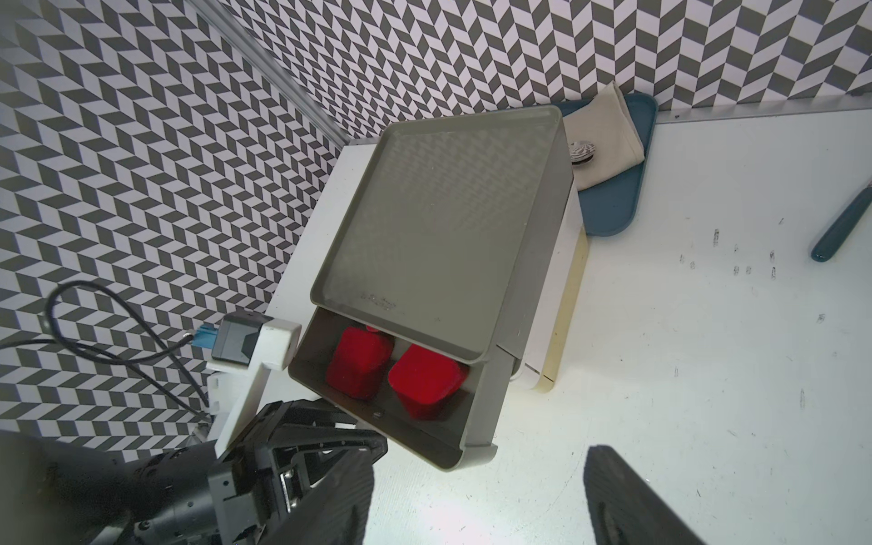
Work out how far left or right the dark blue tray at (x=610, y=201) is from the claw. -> 205 mm right.
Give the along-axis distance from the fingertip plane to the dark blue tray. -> 362 mm ahead.
